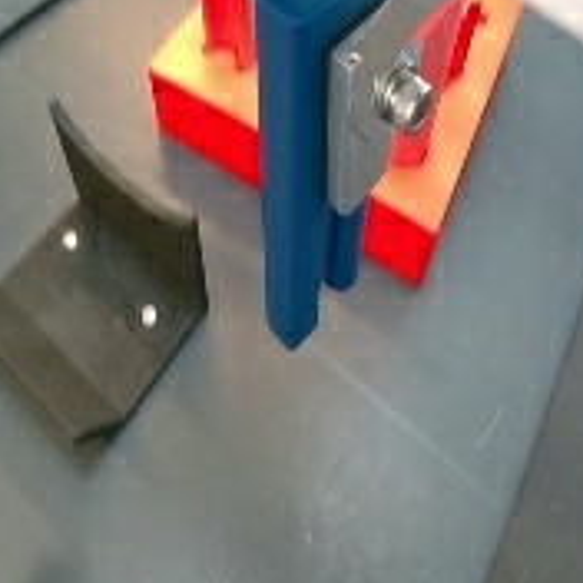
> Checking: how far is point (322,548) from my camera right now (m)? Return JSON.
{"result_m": 0.292}
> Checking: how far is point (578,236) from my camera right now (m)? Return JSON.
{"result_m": 0.389}
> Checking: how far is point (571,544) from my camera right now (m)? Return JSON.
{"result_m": 0.262}
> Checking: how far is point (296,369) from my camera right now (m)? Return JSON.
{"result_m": 0.336}
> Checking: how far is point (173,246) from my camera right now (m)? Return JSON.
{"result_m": 0.315}
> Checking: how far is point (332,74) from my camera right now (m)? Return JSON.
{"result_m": 0.117}
